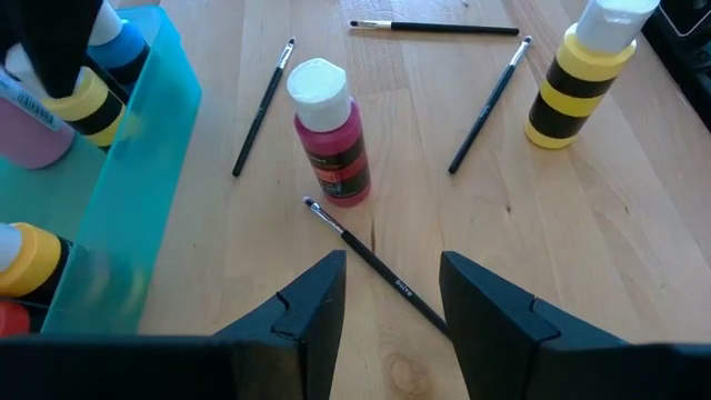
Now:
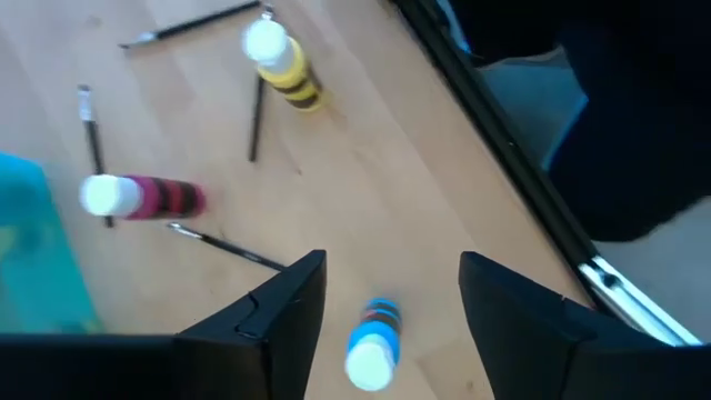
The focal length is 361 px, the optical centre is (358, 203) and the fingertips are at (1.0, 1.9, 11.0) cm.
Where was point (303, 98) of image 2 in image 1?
[570, 113]
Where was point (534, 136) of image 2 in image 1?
out of view
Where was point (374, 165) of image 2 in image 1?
[624, 238]
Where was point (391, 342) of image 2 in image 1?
out of view
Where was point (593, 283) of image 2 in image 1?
out of view
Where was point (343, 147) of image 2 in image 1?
[581, 202]
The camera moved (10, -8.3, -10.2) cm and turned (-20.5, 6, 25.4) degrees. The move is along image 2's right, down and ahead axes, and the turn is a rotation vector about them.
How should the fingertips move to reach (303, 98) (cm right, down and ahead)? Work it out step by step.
Same point in image 1: (570, 113)
Lens distortion: small
With the camera's turn undone = (570, 113) rotated by (20.5, -6, -25.4) degrees = (464, -127)
Disparity in y = -127 − 98 = -225 px
Pixels from centre = -127 − 203 = -330 px
Depth = (focal length × move down − pixels from centre × move ahead) / disparity = (361 × (-8.3) − (-330) × (-10.2)) / (-225) = (-2996.3 − 3366) / (-225) = -6362.3 / (-225) = 28.3 cm
Right of the camera = (x − centre x) × depth / focal length = (303 − 358) × 28.3 / 361 = -4.3 cm
Down from the camera = (y − centre y) × depth / focal length = (98 − 203) × 28.3 / 361 = -8.2 cm
From the fingertips = (right, down, depth) − fingertips = (-4.3, -8.2, 28.3) − (1.0, 1.9, 11.0) = (-5.3, -10.1, 17.3) cm
Would closing now pinch that exact spot? no
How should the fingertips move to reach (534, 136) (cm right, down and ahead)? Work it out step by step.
Same point in image 1: out of view, so can't triangulate
Estimated depth ≈ 29.5 cm
Right of the camera ≈ 14.5 cm
Down from the camera ≈ -5.6 cm
From the fingertips = (right, down, depth) − fingertips = (14.5, -5.6, 29.5) − (1.0, 1.9, 11.0) = (13.5, -7.5, 18.5) cm
Would closing now pinch that exact spot? no
